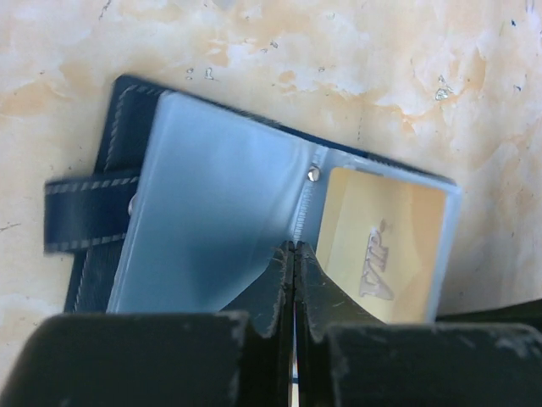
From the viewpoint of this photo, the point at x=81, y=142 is 123 mm away.
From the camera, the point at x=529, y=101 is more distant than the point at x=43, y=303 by 74 mm.
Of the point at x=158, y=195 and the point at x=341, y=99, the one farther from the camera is the point at x=341, y=99.
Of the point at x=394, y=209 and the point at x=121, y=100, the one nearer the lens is the point at x=121, y=100.
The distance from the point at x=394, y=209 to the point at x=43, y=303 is 134 mm.
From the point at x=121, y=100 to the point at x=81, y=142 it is 19 mm.
